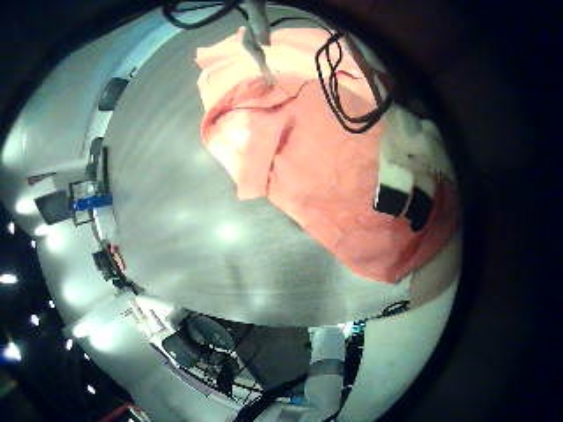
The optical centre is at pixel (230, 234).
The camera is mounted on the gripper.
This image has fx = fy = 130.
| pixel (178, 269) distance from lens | 38 cm. |
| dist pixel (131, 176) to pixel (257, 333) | 192 cm. |
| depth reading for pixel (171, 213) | 32 cm. |
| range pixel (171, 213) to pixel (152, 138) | 24 cm. |
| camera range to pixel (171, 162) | 28 cm. |
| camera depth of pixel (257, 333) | 140 cm. |
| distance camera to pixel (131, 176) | 40 cm. |
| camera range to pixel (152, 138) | 29 cm. |
